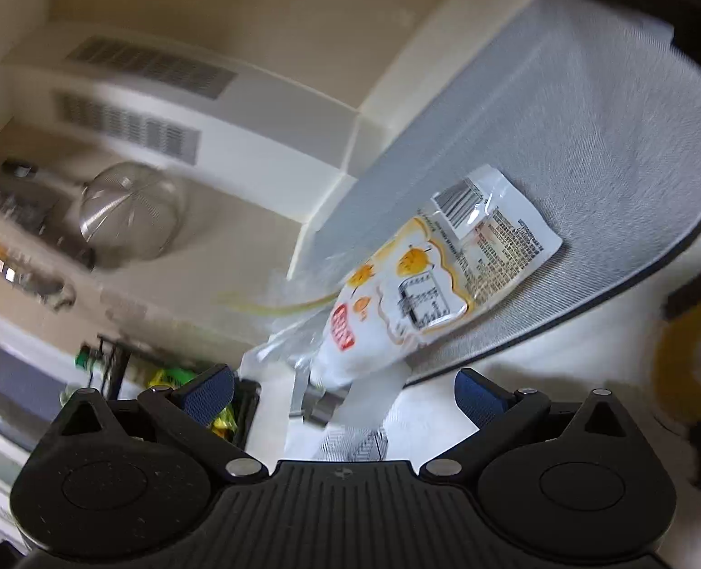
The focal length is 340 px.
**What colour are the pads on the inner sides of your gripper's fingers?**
Dark blue

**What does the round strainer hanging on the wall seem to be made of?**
Metal mesh

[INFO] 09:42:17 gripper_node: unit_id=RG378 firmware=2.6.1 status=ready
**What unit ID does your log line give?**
The unit ID in the log line is RG378.

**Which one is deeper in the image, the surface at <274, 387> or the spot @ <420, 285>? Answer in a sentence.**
I think the surface at <274, 387>.

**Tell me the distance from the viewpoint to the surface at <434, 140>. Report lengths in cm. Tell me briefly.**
31.0 cm, roughly.

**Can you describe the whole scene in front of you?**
My black gripper is open in front of a printed plastic packet lying partly on a grey surface with a dark edge. Behind it is a pale wall with a round strainer hanging on it and a white fixture with slatted vents. A dark rack holding some green and yellow items is on the left.

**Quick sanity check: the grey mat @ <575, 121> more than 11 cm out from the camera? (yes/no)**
yes

